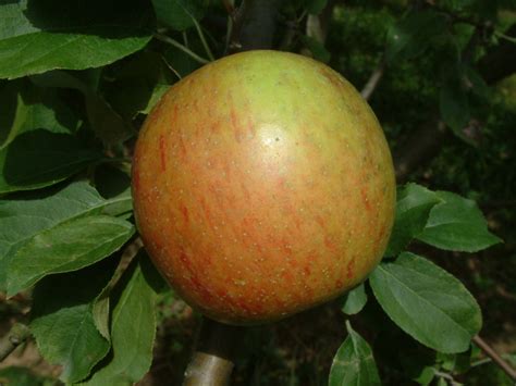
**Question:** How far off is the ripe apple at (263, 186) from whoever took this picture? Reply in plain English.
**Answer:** The distance from the camera to the ripe apple at (263, 186) is 28.8 centimetres.

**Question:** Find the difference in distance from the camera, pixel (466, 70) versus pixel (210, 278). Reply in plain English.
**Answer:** Behind pixel (210, 278), at a greater camera distance, sits pixel (466, 70), by 16.4 centimetres.

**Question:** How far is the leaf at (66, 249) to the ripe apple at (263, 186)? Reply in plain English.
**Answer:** The segment joining the leaf at (66, 249) and the ripe apple at (263, 186) has a length of 7.0 centimetres.

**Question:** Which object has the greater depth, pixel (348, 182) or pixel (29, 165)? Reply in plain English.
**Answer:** From the camera's viewpoint, the farther of pixel (348, 182) and pixel (29, 165) is pixel (29, 165).

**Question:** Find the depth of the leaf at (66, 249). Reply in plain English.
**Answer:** Relative to the camera, the leaf at (66, 249) sits at a depth of 31.3 centimetres.

